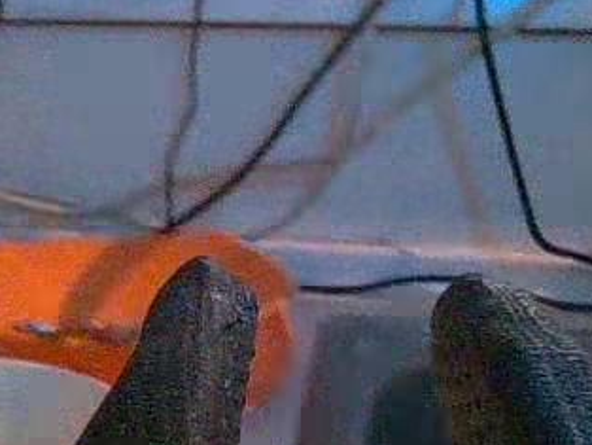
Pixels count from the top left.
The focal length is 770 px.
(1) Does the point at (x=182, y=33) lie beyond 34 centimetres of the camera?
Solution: yes
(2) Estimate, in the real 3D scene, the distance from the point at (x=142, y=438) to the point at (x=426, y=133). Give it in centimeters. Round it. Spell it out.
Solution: fifty-two centimetres
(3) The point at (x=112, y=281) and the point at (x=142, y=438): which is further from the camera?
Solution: the point at (x=112, y=281)
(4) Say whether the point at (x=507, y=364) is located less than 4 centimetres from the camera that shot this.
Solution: no
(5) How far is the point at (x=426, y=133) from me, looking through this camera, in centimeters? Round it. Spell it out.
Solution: fifty-seven centimetres
